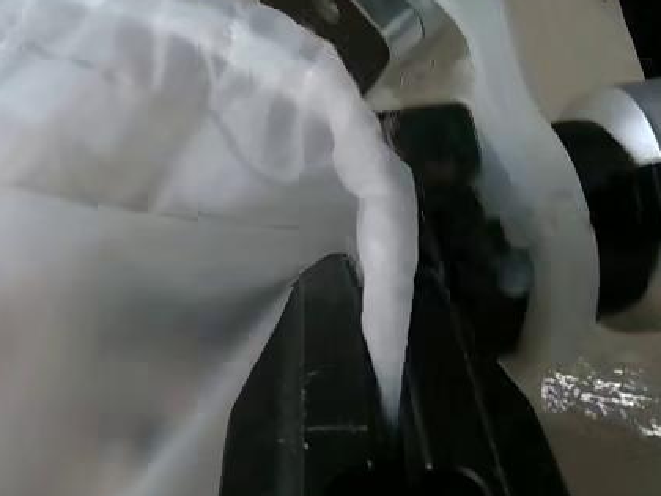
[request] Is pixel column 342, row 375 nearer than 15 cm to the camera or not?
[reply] yes
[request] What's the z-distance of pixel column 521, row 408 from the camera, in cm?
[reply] 6.4 cm
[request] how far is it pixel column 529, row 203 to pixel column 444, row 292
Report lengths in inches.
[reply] 2.1 in
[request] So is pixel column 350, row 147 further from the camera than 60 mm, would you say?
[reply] yes
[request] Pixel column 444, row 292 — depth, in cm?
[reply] 7.4 cm
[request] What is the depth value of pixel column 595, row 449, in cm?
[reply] 21.3 cm
